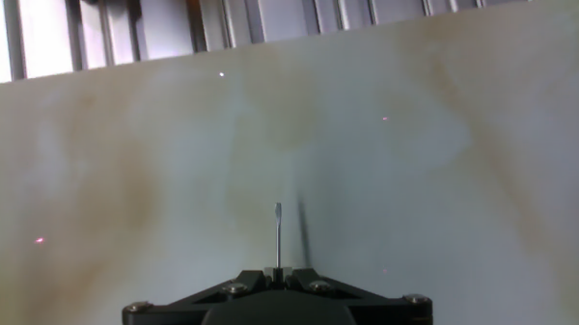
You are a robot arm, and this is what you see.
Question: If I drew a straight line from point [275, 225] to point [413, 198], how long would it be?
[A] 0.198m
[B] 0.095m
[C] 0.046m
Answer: B

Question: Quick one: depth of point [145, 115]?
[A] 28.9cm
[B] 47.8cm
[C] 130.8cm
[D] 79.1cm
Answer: A

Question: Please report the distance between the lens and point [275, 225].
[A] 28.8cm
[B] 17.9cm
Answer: A

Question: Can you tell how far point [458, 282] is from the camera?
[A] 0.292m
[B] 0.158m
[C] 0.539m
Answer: A

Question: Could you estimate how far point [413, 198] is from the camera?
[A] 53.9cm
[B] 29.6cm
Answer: B

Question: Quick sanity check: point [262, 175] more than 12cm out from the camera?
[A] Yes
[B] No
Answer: A

